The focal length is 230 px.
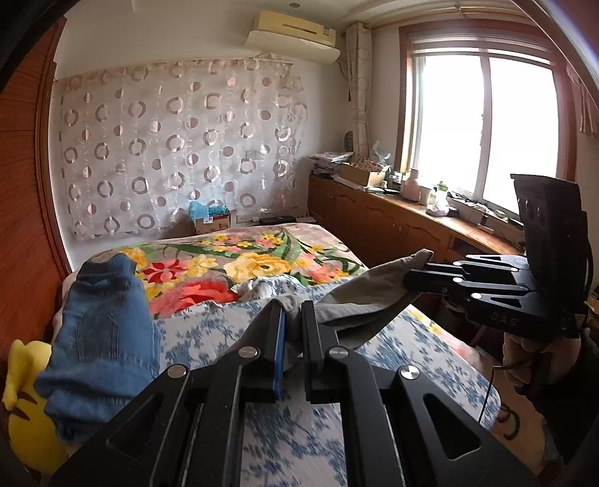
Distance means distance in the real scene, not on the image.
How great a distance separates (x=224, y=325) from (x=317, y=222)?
1890mm

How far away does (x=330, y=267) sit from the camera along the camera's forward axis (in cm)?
110.1

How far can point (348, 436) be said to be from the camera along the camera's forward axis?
4.4 cm

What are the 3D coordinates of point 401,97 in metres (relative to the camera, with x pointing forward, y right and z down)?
(1.389, 0.864, -1.238)

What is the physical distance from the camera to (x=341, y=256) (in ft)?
3.963

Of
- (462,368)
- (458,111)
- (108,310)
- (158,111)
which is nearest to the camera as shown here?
(108,310)

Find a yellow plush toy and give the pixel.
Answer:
(26, 412)

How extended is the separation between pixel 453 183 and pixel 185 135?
2089 mm

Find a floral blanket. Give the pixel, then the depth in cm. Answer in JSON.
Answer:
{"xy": [210, 270], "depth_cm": 97.5}

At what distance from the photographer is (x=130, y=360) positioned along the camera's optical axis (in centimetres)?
20.0

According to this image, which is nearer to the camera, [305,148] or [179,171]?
[179,171]

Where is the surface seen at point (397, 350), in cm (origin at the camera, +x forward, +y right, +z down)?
(35.2, 18.2, 17.1)

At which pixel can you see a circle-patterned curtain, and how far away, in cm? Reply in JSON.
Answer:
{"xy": [180, 150], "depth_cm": 154.5}

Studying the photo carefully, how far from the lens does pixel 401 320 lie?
0.418 metres

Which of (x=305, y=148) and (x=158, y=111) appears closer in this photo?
(x=158, y=111)

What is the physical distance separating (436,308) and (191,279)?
1.477m

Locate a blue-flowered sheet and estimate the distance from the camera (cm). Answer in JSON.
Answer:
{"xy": [393, 360], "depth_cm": 33.3}

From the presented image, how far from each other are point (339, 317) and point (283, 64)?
7.127 feet

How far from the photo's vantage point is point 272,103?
1.675 m

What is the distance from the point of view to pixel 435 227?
119.1cm

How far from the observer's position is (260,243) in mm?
1269
